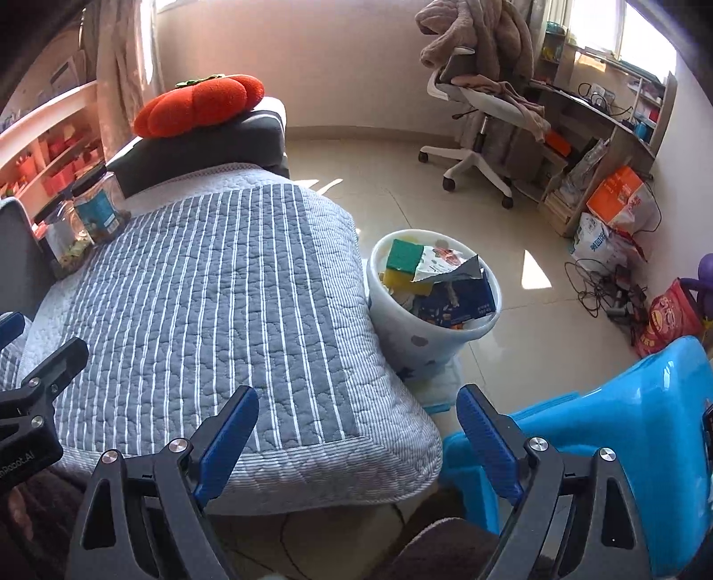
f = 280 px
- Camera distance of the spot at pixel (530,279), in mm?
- around 844 mm
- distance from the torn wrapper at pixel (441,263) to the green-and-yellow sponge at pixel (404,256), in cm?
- around 4.8 cm
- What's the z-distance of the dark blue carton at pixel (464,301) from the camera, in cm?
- around 32.2 cm
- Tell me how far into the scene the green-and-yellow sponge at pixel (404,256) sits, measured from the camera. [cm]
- around 33.9 cm
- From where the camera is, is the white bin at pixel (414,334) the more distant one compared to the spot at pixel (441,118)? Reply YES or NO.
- NO
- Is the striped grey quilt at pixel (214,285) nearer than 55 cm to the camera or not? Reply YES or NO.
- YES
